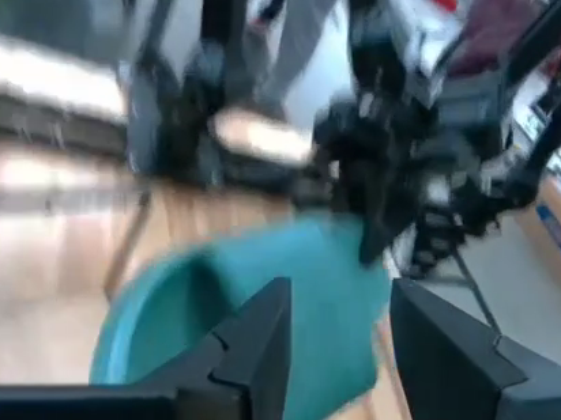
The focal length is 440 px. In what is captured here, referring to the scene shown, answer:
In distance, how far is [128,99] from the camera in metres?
0.648

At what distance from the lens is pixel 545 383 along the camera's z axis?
0.184ft

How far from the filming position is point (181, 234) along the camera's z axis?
551mm

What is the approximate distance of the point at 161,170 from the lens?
0.591 meters

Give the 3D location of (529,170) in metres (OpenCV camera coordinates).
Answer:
(0.455, -0.072, 0.777)

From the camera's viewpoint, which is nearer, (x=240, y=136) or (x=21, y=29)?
(x=240, y=136)

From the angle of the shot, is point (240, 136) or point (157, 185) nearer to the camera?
point (157, 185)

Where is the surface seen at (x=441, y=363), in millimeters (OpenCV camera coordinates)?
(28, 27, 74)

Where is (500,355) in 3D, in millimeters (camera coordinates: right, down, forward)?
(34, 23, 65)

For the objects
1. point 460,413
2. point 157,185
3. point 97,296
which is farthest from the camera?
point 157,185

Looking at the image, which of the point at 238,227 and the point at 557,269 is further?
the point at 557,269

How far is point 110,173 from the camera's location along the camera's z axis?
0.564 m

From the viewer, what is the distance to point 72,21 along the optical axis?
2102 mm

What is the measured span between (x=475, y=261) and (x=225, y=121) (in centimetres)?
234.9

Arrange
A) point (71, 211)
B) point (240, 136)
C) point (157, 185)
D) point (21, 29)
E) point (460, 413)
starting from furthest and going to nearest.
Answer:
1. point (21, 29)
2. point (240, 136)
3. point (157, 185)
4. point (71, 211)
5. point (460, 413)

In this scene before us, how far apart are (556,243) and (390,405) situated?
10.349ft

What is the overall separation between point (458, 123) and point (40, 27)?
2.069 metres

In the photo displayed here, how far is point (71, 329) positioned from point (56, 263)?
0.108 m

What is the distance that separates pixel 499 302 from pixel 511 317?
0.104 m

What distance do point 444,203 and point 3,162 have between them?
2.491ft

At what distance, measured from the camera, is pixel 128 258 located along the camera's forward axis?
49.2 cm

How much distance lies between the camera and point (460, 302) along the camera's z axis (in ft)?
7.455

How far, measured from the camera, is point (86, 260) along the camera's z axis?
468 millimetres
